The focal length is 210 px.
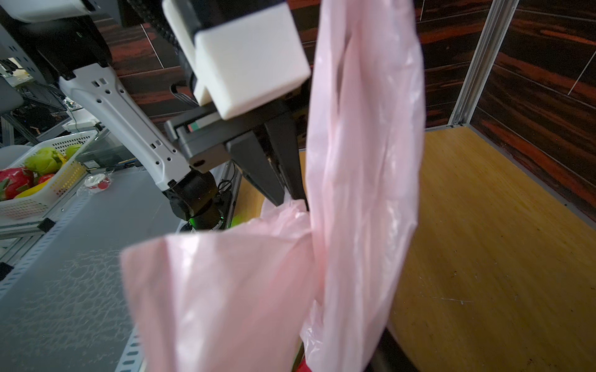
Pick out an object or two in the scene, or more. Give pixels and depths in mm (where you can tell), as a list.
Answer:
- dragon fruit [14, 183]
- white basket [67, 180]: 697 mm

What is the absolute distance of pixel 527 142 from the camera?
50.6 centimetres

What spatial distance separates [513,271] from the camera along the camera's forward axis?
0.347m

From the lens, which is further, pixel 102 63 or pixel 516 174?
pixel 516 174

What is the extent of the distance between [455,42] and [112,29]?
877mm

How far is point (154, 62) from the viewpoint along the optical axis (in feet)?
1.819

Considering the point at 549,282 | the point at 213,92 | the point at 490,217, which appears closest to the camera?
the point at 213,92

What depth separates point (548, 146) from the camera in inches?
18.21

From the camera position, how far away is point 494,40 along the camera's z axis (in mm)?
546

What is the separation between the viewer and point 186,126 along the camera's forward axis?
0.416 ft

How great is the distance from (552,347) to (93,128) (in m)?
1.545

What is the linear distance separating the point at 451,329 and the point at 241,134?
1.257ft

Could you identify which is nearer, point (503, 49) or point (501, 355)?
point (501, 355)

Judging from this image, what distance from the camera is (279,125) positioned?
0.439 ft

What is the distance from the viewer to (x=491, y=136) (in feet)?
1.989

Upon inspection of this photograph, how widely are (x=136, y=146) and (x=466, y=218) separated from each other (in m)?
0.618

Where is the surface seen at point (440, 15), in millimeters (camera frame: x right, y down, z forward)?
(343, -399, 527)

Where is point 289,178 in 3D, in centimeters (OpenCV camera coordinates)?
(-1.0, -0.3, 13.7)
